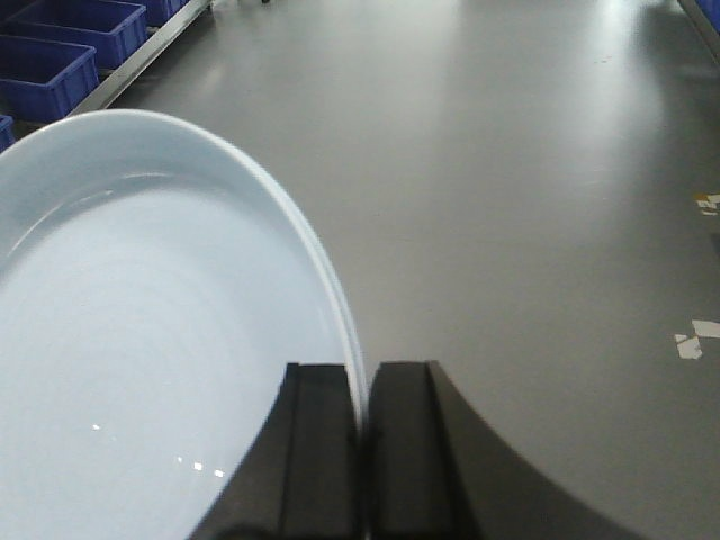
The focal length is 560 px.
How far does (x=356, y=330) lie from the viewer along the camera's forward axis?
132.2cm

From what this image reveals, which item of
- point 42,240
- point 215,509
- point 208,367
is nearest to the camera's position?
point 215,509

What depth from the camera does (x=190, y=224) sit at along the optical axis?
0.16 meters

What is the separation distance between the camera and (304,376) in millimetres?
103

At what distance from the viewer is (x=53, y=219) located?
17.2 centimetres

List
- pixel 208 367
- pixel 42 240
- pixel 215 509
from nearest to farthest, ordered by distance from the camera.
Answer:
pixel 215 509
pixel 208 367
pixel 42 240

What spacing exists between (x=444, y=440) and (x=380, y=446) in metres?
0.01

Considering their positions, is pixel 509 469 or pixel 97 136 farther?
pixel 97 136

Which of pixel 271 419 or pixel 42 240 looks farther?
pixel 42 240

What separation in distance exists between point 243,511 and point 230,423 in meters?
0.08

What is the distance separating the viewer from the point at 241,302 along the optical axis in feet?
0.49

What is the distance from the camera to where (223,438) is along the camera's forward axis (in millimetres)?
146

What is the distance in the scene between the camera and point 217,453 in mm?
146

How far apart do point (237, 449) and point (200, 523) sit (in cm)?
7.7

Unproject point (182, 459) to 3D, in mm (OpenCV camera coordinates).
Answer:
(-47, 55, 149)

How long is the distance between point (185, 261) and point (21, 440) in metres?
0.07

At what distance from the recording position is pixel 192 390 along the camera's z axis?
5.97 inches

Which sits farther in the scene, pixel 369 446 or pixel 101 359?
pixel 101 359

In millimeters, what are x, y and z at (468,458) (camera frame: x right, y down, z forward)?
(15, 30, 80)

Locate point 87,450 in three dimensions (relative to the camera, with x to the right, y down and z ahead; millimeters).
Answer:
(-77, 56, 158)

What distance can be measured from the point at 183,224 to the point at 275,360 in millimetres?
47

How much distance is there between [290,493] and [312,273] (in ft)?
0.22

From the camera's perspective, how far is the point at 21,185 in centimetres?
16.4
